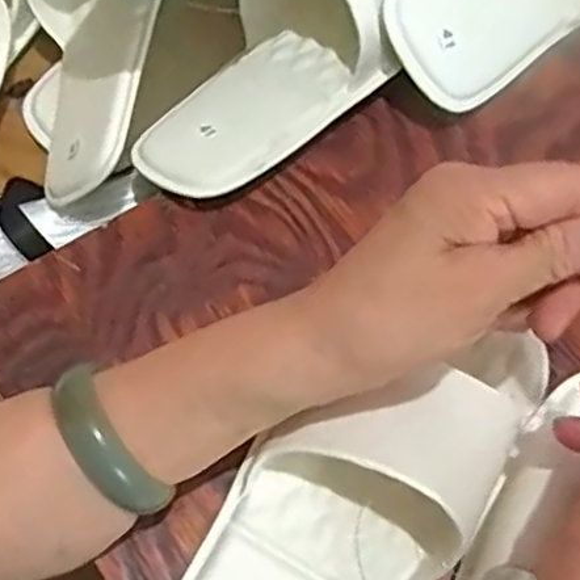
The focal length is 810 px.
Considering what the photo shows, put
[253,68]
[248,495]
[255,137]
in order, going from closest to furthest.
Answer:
1. [248,495]
2. [255,137]
3. [253,68]

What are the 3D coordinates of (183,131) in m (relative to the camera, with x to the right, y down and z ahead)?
(-0.056, -0.082, 0.429)

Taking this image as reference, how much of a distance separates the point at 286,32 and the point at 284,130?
3.34 inches

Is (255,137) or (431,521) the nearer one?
(431,521)

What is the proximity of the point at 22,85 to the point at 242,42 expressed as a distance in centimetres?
14.2

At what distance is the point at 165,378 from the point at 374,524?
113 millimetres

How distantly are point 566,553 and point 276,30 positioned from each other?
1.079 ft

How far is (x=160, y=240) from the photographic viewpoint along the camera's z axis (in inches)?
15.81

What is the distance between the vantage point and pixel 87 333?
1.245 feet

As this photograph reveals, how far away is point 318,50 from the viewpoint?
18.01 inches

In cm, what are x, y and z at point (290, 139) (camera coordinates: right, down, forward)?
(-0.1, -7.4, 41.5)

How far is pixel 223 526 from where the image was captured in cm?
33.7

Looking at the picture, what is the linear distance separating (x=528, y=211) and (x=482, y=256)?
23 millimetres

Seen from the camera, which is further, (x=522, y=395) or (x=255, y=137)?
(x=255, y=137)

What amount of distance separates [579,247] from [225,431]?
13.9cm

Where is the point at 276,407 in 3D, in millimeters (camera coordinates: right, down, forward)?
(-5, 43, 293)

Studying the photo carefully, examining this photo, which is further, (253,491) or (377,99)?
(377,99)

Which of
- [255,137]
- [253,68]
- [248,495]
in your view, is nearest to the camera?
[248,495]

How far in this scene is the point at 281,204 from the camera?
41.8 centimetres

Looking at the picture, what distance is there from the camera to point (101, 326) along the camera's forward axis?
0.381 metres

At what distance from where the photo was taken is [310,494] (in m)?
0.343

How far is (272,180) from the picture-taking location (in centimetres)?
42.2

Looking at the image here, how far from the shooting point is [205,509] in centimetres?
34.8
